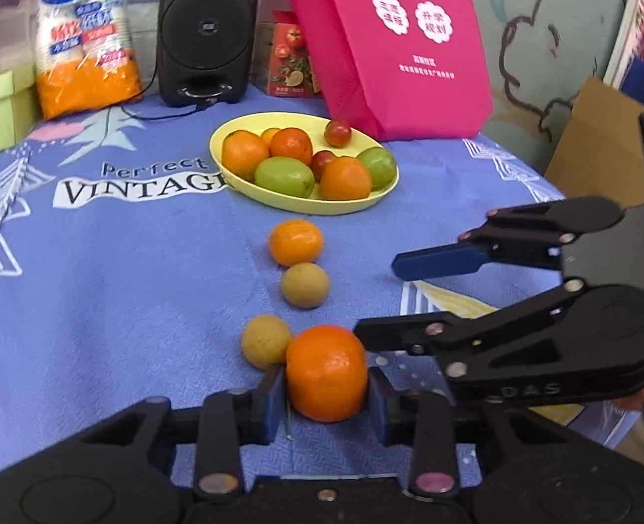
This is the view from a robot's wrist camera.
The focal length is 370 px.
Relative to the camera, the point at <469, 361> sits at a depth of 12.7 centimetres.
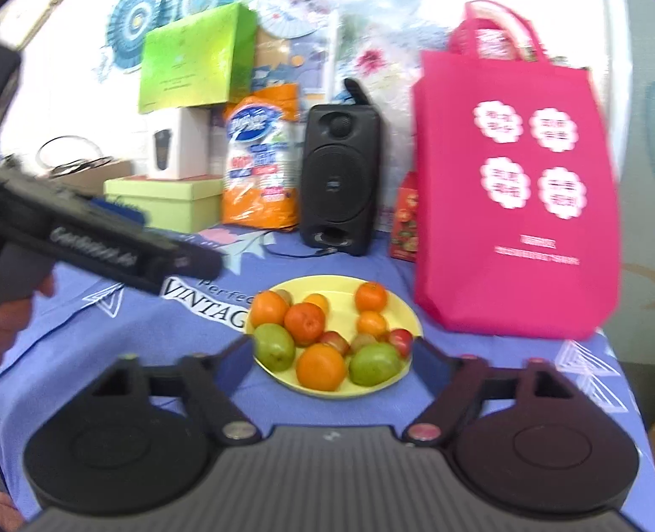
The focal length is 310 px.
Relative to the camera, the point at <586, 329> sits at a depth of 30.2 centimetres.
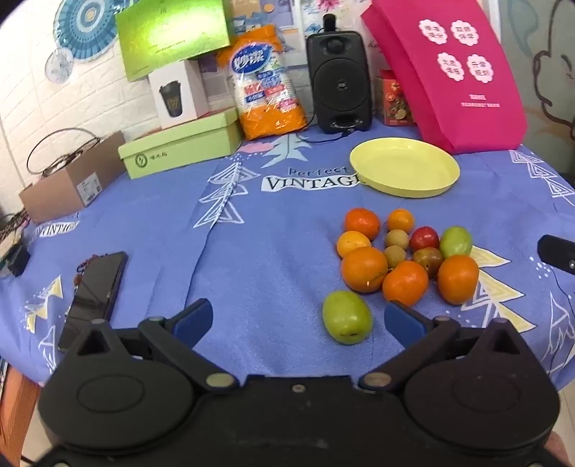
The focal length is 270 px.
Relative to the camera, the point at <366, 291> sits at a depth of 23.2 centimetres.
